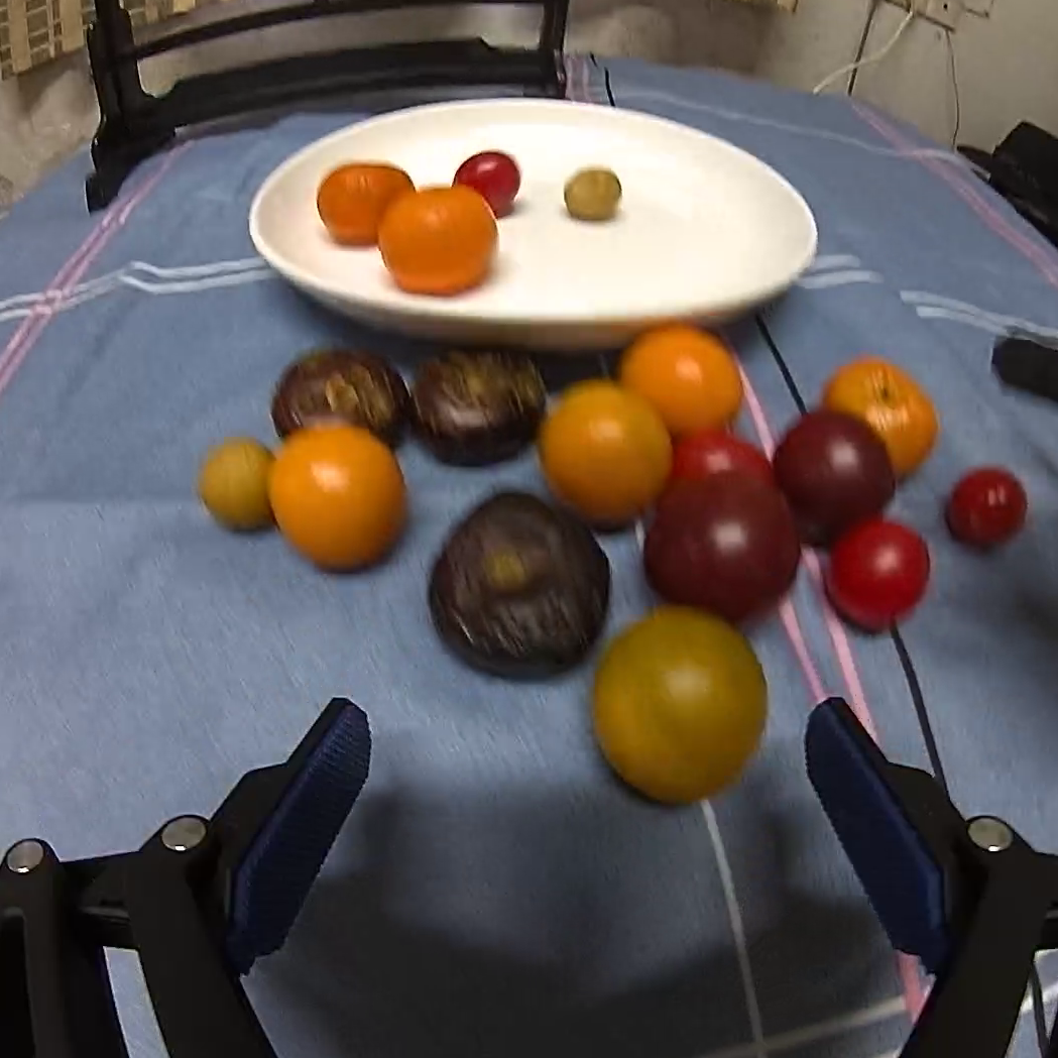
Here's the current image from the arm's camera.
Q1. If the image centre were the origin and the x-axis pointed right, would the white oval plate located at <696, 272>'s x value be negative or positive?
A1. Positive.

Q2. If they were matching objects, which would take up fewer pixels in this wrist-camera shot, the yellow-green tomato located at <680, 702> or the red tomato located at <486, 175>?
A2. The red tomato.

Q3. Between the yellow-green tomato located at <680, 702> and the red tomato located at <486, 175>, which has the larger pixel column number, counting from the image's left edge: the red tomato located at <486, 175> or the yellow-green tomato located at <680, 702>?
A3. The yellow-green tomato.

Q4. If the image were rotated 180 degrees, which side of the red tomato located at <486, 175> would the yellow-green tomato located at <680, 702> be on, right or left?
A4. Left.

